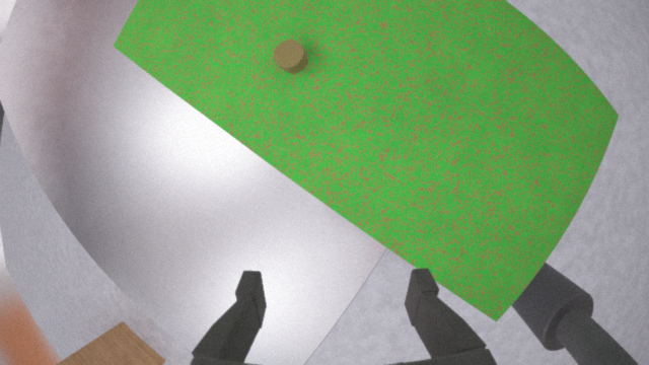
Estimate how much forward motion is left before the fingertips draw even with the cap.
Still 16.1 centimeters.
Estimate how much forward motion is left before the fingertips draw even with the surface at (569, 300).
Still 4.5 centimeters.
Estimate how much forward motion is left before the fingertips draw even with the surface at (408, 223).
Still 12.4 centimeters.
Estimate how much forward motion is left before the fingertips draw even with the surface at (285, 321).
Still 11.9 centimeters.
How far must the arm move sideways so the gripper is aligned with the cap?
From here, 3.7 centimeters to the left.
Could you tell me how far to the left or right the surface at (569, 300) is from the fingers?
Approximately 28.5 centimeters to the right.
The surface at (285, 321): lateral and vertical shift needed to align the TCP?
The move is 5.3 centimeters to the left and 16.1 centimeters down.
